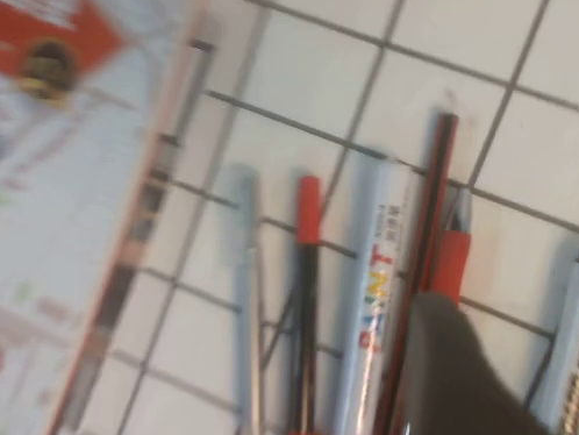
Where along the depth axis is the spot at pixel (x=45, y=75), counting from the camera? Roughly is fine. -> I'd estimate 0.28 metres.
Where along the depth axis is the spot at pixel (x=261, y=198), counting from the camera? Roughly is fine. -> I'd estimate 0.28 metres.
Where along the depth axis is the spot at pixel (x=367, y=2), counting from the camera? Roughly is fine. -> I'd estimate 0.26 metres.
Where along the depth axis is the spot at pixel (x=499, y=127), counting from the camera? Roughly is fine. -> I'd estimate 0.26 metres.
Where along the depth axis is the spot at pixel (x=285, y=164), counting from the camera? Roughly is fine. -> I'd estimate 0.28 metres.
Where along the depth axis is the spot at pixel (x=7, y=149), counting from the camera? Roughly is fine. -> I'd estimate 0.28 metres.
